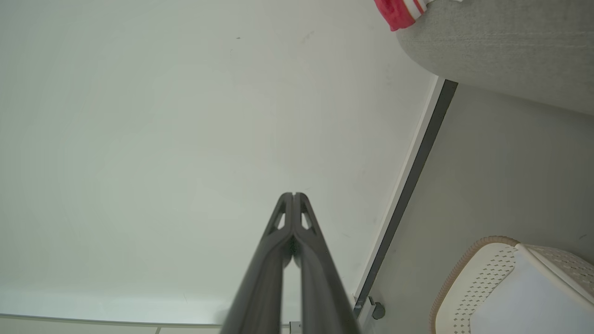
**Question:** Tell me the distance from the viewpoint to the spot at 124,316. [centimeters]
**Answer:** I'd estimate 106 cm.

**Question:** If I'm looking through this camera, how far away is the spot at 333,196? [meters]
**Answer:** It's roughly 0.78 m from the lens.

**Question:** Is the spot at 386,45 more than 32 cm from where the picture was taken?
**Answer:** Yes.

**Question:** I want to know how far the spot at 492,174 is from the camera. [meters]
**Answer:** 0.51 m from the camera.

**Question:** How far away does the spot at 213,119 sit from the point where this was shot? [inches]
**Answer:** I'd estimate 24 in.

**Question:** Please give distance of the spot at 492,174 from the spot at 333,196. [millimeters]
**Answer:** 428 mm or so.

